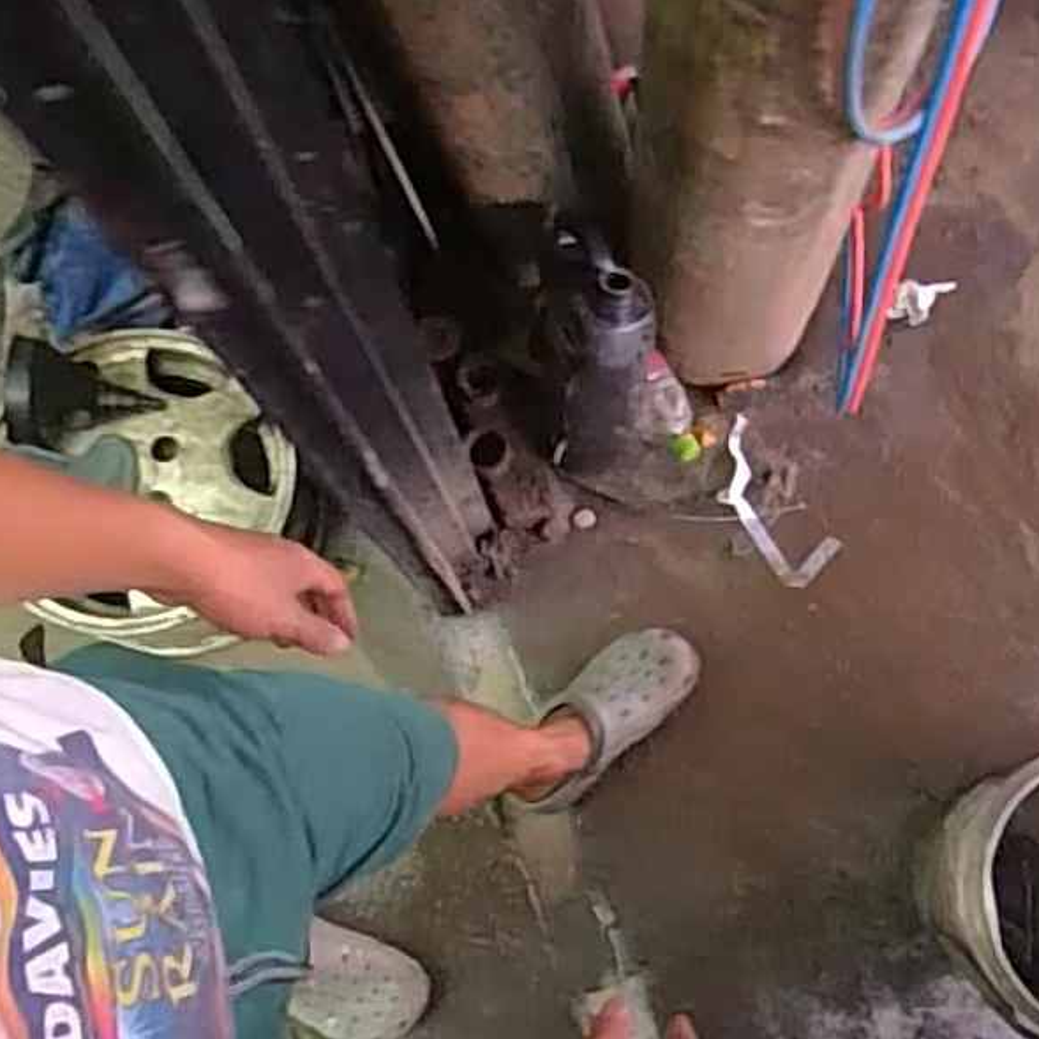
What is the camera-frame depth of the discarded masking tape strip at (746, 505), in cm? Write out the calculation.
Edges: (726, 436), (826, 568)
Physical size parallel to the image plane ≈ 22.5 cm
Size in the image = √((826 - 726)² + (568 - 436)²) = 166 px
Focal length ≈ 1100 px
Depth = focal length × physical size / size in the image = 1100 × 22.5 / 166 = 149.1 cm
